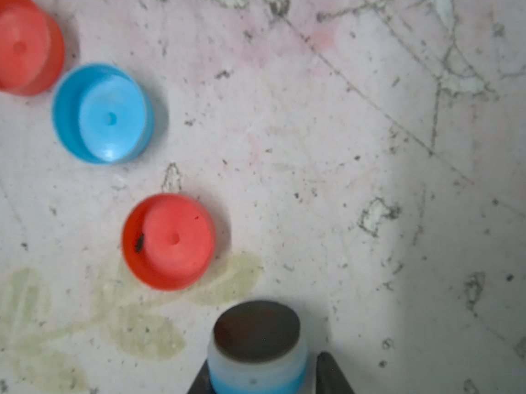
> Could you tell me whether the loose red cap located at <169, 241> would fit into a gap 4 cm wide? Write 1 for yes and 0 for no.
1
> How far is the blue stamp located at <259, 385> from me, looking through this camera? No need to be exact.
Around 7 cm.
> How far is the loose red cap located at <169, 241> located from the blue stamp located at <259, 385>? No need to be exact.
~5 cm
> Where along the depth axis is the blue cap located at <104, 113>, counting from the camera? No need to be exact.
9 cm from the camera.
